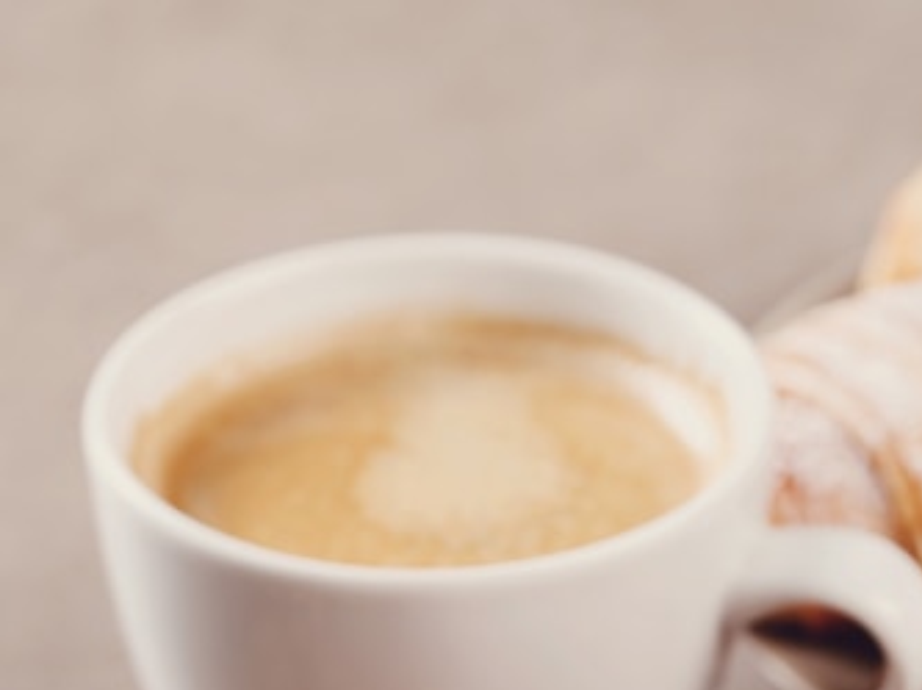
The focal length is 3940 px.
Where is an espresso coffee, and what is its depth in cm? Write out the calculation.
Location: (438, 444)
Endpoints: (134, 455), (721, 428)
Size in pixels = sqrt((721 - 134)^2 + (455 - 428)^2) = 588 px
Actual size: about 7.6 cm
Depth = focal length * actual size / size in pixels = 3940 * 7.6 / 588 = 50.9 cm
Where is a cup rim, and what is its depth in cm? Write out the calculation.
Location: (413, 242)
Endpoints: (81, 425), (768, 392)
Size in pixels = sqrt((768 - 81)^2 + (425 - 392)^2) = 688 px
Actual size: about 8.5 cm
Depth = focal length * actual size / size in pixels = 3940 * 8.5 / 688 = 48.7 cm
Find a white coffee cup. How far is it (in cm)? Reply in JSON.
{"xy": [491, 658], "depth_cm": 47.1}
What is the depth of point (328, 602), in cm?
46.4
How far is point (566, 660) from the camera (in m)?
0.476
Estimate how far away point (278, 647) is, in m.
0.470
